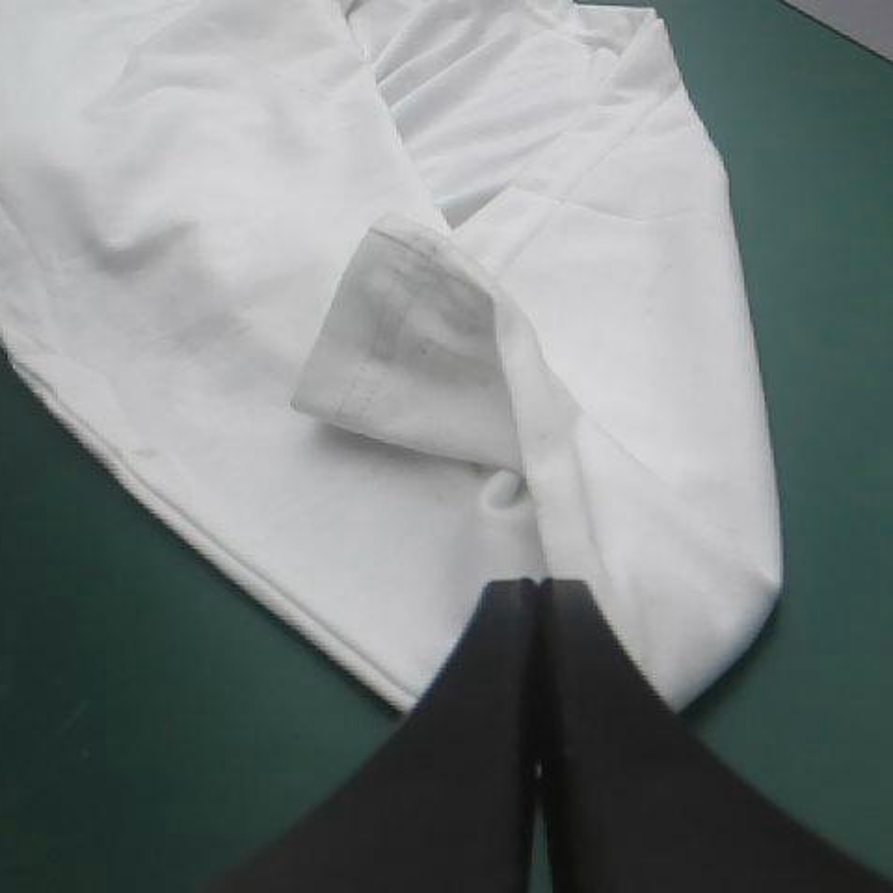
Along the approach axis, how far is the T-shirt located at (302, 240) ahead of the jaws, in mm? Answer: 201 mm.
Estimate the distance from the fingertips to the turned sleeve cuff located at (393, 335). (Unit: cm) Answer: 14.8 cm.
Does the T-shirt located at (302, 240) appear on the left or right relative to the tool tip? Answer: Left.
